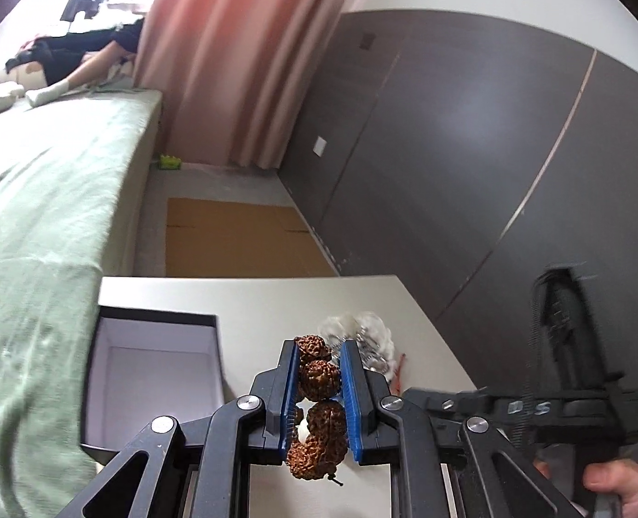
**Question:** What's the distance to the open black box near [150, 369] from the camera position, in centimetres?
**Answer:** Looks like 20.4 cm.

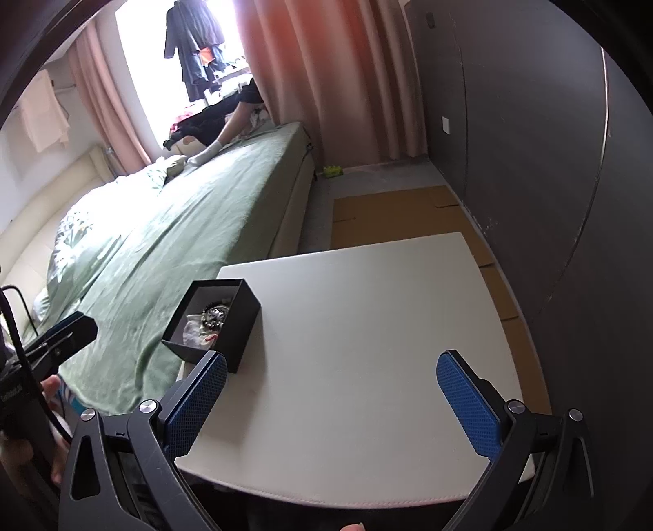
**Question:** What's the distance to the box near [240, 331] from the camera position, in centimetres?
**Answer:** Looks like 31.6 cm.

